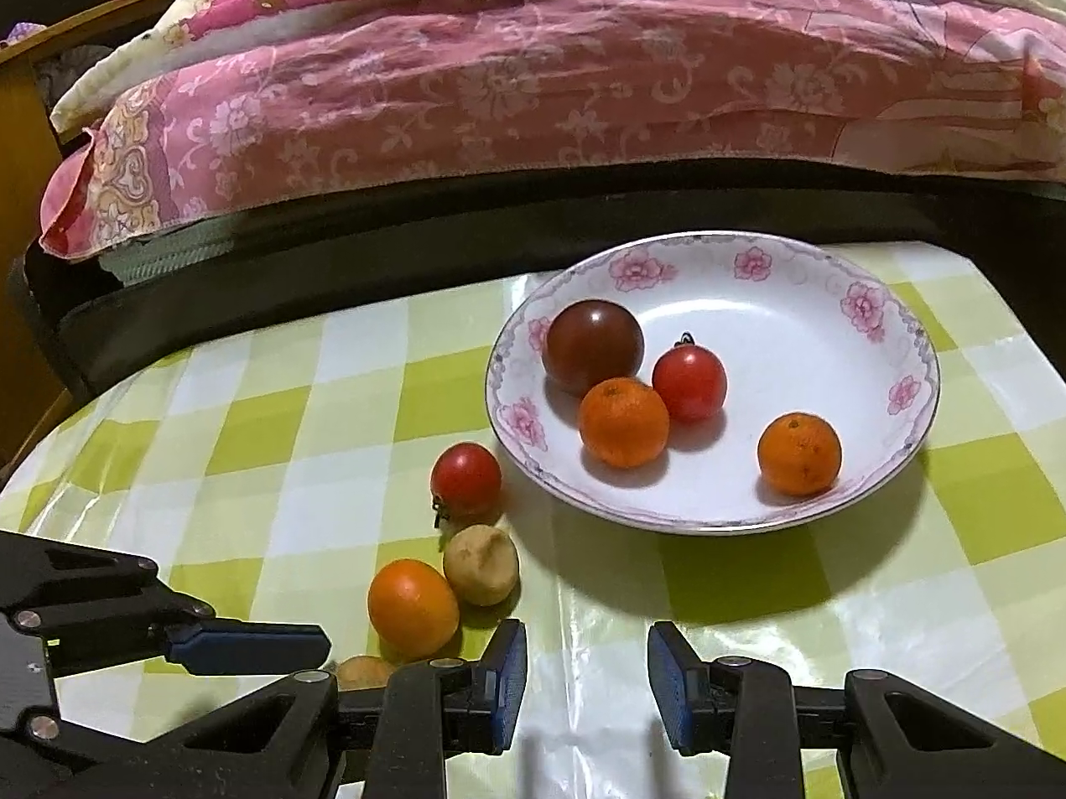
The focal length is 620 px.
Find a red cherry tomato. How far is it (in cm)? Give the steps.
Pixel: (689, 380)
Endpoints: (663, 355), (717, 411)
Size in pixels = √((717 − 663)² + (411 − 355)²) = 78 px
Physical size ≈ 3.1 cm
Distance from the camera = focal length × physical size / size in pixels = 620 × 3.1 / 78 = 24.6 cm
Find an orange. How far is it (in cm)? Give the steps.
Pixel: (624, 417)
Endpoints: (623, 377), (623, 468)
Size in pixels = 468 − 377 = 91 px
Physical size ≈ 3.4 cm
Distance from the camera = focal length × physical size / size in pixels = 620 × 3.4 / 91 = 23.2 cm
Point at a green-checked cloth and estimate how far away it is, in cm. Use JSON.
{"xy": [1006, 576], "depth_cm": 19.0}
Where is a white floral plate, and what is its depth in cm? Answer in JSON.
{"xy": [801, 326], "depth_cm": 27.8}
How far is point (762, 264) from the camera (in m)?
0.29
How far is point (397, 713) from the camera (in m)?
0.08
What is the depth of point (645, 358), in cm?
28.4
